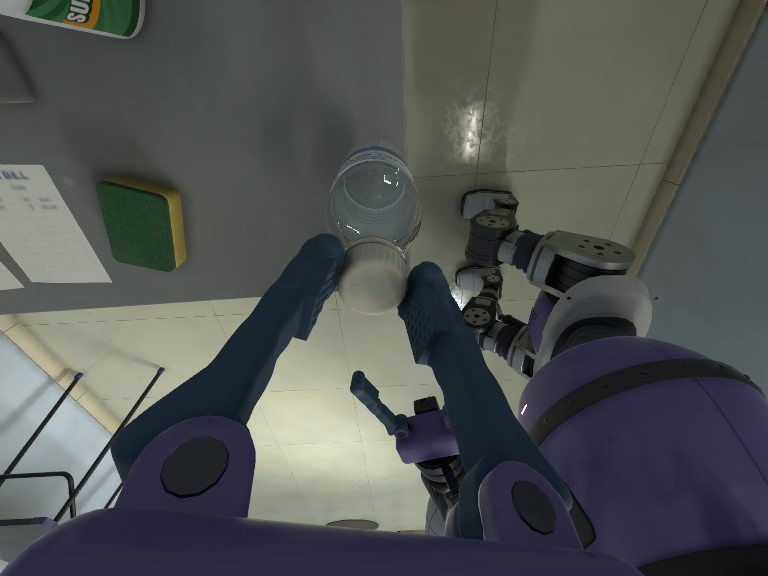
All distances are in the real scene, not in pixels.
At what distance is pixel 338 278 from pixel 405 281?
29mm

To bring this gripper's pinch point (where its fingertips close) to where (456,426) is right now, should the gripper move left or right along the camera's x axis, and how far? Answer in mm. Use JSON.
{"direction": "right", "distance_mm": 27}

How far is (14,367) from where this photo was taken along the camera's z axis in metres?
1.43

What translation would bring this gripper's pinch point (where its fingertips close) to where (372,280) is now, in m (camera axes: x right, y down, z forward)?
(0.001, 0.002, -0.011)

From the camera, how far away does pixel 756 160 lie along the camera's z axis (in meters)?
0.84

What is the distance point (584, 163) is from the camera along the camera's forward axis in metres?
1.08

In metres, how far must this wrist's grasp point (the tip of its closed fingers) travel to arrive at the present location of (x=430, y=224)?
1.11

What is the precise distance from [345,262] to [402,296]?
0.094 feet

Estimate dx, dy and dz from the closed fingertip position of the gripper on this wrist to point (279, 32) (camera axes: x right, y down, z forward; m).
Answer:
(-0.085, -0.217, 0.120)

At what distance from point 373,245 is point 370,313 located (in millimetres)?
31

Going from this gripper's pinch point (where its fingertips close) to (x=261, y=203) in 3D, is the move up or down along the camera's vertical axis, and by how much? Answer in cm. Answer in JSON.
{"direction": "up", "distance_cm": 9.2}

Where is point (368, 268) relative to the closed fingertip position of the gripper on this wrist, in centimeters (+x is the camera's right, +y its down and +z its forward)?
(-0.1, -0.3, -1.5)

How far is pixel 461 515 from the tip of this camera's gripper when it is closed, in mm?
92

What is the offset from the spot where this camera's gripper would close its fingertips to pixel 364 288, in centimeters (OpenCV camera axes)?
(-0.3, 0.5, -0.9)

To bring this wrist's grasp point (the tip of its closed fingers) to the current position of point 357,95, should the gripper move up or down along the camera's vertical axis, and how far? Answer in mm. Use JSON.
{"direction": "up", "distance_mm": 179}

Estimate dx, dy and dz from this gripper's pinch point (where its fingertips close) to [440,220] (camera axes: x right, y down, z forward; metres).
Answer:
(0.234, -0.268, 1.056)

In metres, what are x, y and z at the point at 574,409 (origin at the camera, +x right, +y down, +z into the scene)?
(0.290, 0.185, 0.448)

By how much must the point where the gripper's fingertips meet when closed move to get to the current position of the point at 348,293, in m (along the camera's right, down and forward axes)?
(-0.010, 0.008, -0.008)

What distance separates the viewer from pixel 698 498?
1.098ft

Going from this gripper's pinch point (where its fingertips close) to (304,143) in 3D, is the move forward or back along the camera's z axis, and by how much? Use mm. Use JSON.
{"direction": "forward", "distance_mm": 169}
